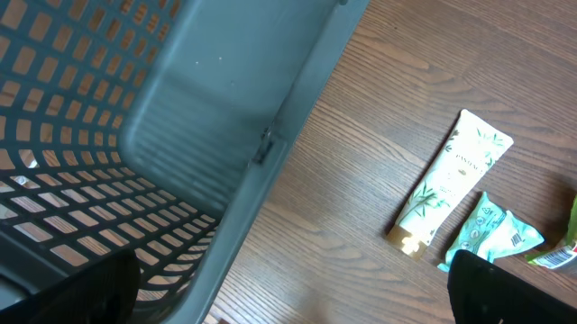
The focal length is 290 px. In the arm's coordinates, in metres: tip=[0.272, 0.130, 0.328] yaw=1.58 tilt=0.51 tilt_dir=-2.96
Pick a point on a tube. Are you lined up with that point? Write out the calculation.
Tube: at (478, 144)
Spot straight below the gripper: (311, 197)
Gap right in the picture: about 0.225 m
Gap up in the picture: about 0.077 m
Picture right, in the arm's axes = (cos(yaw), sin(yaw)) = (cos(1.58), sin(1.58)) = (-0.009, 1.000)
Picture up, in the arm's axes = (-sin(yaw), cos(yaw)) = (-1.000, -0.009)
Move = gap right * picture right + gap up * picture up = 0.225 * (-0.009, 1.000) + 0.077 * (-1.000, -0.009) = (-0.079, 0.224) m
New position = tip + move = (0.272, 0.130) + (-0.079, 0.224) = (0.193, 0.354) m
Distance to move = sqrt((-0.079)^2 + 0.224^2) = 0.238 m
Lined up (within 0.02 m)? 0.238 >= 0.02, so no
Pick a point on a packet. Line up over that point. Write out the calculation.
Packet: at (496, 235)
Spot straight below the gripper: (311, 197)
Gap right in the picture: about 0.236 m
Gap up in the picture: about -0.041 m
Picture right, in the arm's axes = (cos(yaw), sin(yaw)) = (cos(1.58), sin(1.58)) = (-0.009, 1.000)
Picture up, in the arm's axes = (-sin(yaw), cos(yaw)) = (-1.000, -0.009)
Move = gap right * picture right + gap up * picture up = 0.236 * (-0.009, 1.000) + (-0.041) * (-1.000, -0.009) = (0.039, 0.236) m
New position = tip + move = (0.272, 0.130) + (0.039, 0.236) = (0.311, 0.366) m
Distance to move = sqrt(0.039^2 + 0.236^2) = 0.239 m
Already lined up (within 0.02 m)? 0.239 >= 0.02, so no
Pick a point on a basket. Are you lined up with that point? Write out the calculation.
Basket: at (160, 89)
Spot straight below the gripper: (311, 197)
Gap right in the picture: about -0.239 m
Gap up in the picture: about 0.167 m
Picture right, in the arm's axes = (cos(yaw), sin(yaw)) = (cos(1.58), sin(1.58)) = (-0.009, 1.000)
Picture up, in the arm's axes = (-sin(yaw), cos(yaw)) = (-1.000, -0.009)
Move = gap right * picture right + gap up * picture up = -0.239 * (-0.009, 1.000) + 0.167 * (-1.000, -0.009) = (-0.165, -0.241) m
New position = tip + move = (0.272, 0.130) + (-0.165, -0.241) = (0.107, -0.111) m
Distance to move = sqrt((-0.165)^2 + (-0.241)^2) = 0.292 m
Lined up (within 0.02 m)? 0.292 >= 0.02, so no
